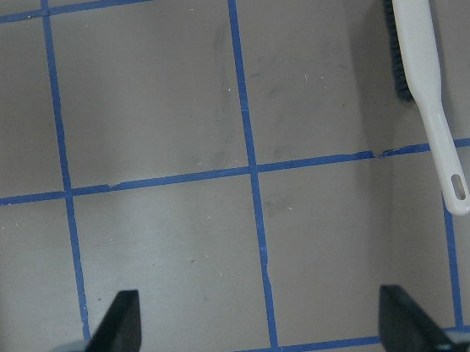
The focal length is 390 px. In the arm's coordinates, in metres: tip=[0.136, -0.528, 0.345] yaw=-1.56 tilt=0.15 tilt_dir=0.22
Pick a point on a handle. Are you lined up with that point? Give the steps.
Handle: at (457, 198)
Spot straight below the gripper: (248, 211)
Error right in the picture: about 0.218 m
Error up in the picture: about 0.019 m
Picture right, in the arm's axes = (cos(yaw), sin(yaw)) = (cos(-1.56), sin(-1.56)) = (0.011, -1.000)
Picture up, in the arm's axes = (-sin(yaw), cos(yaw)) = (1.000, 0.011)
Move = error right * picture right + error up * picture up = 0.218 * (0.011, -1.000) + 0.019 * (1.000, 0.011) = (0.021, -0.218) m
Target = tip + move = (0.136, -0.528) + (0.021, -0.218) = (0.157, -0.746) m
Length of the move = sqrt(0.021^2 + (-0.218)^2) = 0.219 m
Lined up (within 0.02 m)? 0.219 >= 0.02, so no
